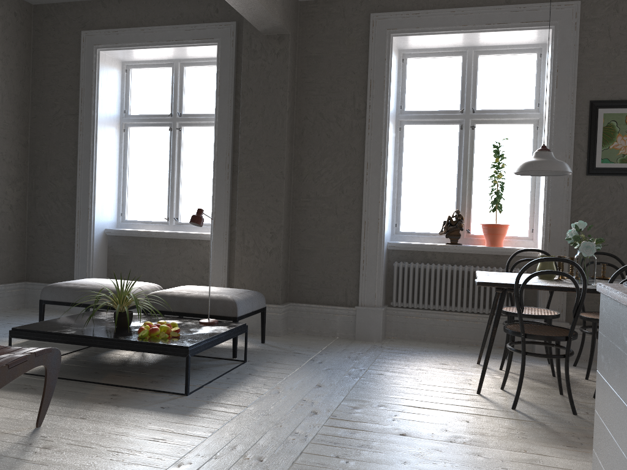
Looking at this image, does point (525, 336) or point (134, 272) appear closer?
point (525, 336)

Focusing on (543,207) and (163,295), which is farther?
(543,207)

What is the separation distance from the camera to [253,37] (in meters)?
5.02

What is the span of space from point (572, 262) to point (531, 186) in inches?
81.4

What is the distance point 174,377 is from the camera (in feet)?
11.7

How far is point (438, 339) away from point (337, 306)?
0.98m

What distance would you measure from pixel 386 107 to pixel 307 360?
2.34 meters

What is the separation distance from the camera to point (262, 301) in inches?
181

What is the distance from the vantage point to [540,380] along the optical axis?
12.6 feet

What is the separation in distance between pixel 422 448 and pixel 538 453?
550 millimetres

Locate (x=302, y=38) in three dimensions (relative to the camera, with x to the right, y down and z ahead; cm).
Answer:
(-32, -185, 511)

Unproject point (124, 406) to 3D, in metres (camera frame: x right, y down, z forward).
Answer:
(-1.17, 0.95, 2.99)

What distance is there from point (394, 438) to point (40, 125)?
5207 mm

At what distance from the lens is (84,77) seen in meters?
5.69

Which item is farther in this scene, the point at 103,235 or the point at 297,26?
the point at 103,235

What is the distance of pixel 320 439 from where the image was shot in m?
2.65

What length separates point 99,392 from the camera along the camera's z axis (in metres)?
3.22

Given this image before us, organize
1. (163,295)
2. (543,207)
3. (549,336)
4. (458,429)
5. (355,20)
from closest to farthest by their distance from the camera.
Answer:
(458,429)
(549,336)
(163,295)
(543,207)
(355,20)

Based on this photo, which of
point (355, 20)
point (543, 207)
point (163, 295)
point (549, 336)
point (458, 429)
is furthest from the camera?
point (355, 20)

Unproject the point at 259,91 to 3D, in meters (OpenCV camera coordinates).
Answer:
(-0.71, -1.33, 5.01)

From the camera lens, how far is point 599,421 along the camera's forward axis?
7.07 ft

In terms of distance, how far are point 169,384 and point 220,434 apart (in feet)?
2.97

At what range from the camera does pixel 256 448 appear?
252 cm
